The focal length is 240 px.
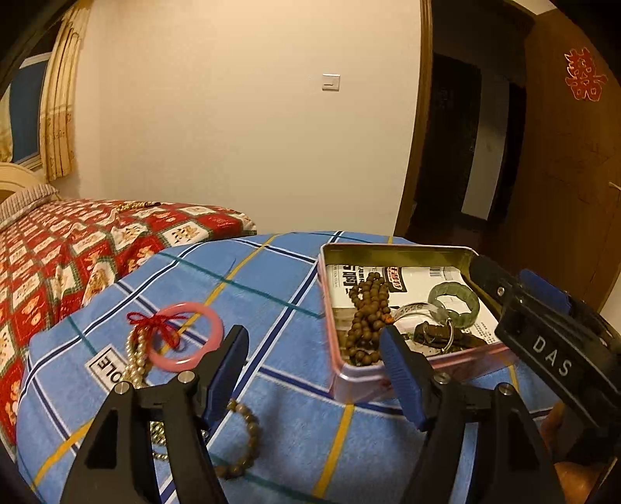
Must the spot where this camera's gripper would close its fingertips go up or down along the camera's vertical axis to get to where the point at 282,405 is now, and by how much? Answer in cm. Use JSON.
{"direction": "down", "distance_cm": 6.1}

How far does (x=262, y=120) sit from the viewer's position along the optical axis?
110.2 cm

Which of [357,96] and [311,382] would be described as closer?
[311,382]

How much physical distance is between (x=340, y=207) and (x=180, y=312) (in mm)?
1183

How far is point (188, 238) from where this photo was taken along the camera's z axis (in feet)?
1.189

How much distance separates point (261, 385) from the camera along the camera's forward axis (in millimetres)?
157

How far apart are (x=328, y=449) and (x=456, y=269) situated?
0.268 meters

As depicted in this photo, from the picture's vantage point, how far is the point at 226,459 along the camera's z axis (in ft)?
0.343

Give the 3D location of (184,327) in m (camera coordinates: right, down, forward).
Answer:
(-0.118, 0.055, 0.194)

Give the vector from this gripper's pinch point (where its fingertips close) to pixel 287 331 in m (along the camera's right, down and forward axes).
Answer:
(-0.023, 0.022, 0.075)

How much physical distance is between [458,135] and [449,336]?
2.927m

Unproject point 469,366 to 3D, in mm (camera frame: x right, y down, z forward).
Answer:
(119, 75, 142)

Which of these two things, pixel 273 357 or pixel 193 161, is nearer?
pixel 273 357

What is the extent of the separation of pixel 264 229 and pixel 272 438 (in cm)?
140.4

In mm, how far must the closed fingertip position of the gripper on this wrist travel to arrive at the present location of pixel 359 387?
50

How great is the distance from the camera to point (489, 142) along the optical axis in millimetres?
1983

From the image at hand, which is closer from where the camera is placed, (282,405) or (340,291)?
(282,405)

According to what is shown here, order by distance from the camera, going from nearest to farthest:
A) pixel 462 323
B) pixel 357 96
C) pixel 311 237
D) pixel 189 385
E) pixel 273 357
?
pixel 189 385 → pixel 273 357 → pixel 462 323 → pixel 311 237 → pixel 357 96

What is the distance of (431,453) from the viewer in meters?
0.043

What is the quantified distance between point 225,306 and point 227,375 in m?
0.149

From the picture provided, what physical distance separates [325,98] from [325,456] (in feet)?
4.298

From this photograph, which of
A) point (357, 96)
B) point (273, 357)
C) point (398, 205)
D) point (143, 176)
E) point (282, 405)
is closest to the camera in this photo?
point (282, 405)

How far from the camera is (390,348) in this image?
0.098m

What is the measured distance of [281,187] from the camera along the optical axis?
129.3 cm

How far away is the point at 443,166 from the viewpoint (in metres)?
2.318

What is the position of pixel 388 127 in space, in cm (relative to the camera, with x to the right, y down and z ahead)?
(37.7, -70.3, 100.5)

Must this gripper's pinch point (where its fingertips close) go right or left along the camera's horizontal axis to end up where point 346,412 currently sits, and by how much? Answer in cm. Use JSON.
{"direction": "right", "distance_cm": 2.3}
